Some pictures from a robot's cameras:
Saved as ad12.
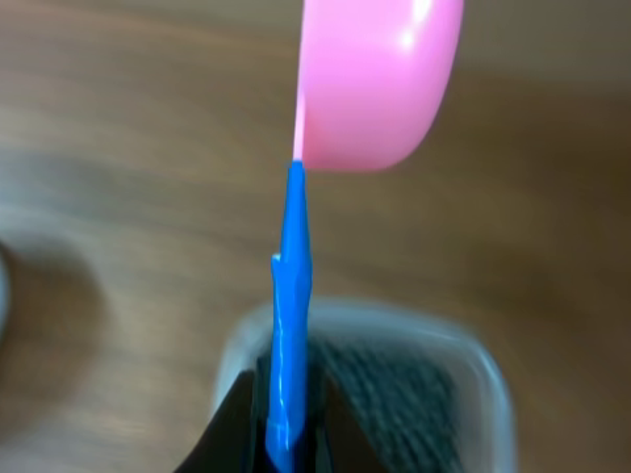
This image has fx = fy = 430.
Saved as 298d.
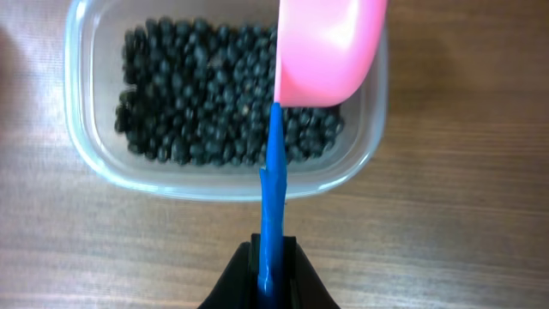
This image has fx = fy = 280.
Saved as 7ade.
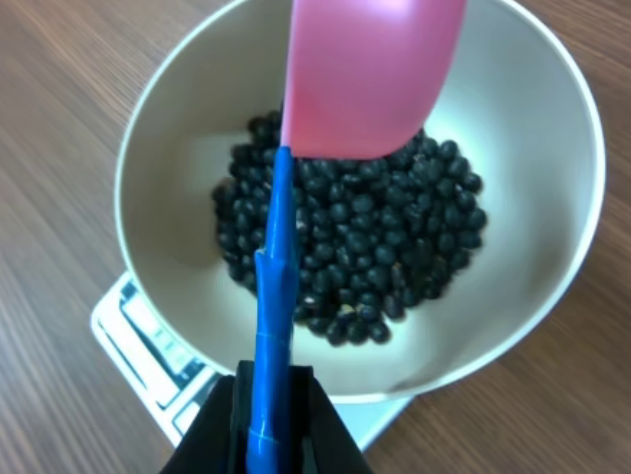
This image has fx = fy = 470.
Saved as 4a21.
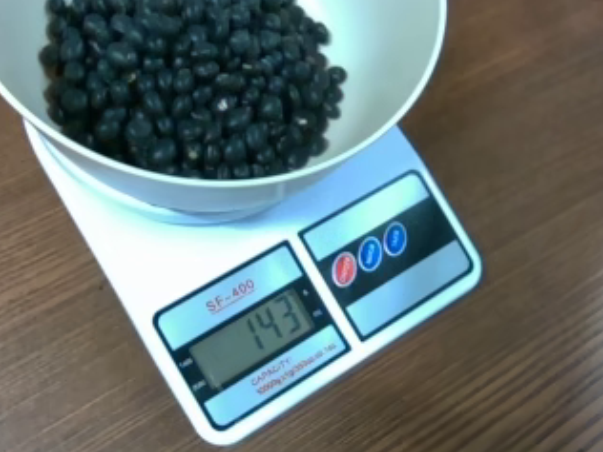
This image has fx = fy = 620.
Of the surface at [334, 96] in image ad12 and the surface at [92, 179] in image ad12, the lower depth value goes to the surface at [334, 96] in image ad12.
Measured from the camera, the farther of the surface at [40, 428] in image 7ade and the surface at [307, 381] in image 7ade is the surface at [40, 428] in image 7ade.
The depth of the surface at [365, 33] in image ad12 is 10.7 cm.
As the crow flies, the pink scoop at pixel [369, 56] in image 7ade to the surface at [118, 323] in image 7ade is 20.7 cm.
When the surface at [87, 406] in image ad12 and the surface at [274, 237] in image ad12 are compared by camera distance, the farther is the surface at [274, 237] in image ad12.
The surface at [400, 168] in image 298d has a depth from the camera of 21.2 cm.
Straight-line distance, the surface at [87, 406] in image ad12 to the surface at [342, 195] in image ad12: 25.2 cm.
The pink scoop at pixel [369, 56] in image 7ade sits 10.8 cm from the camera.
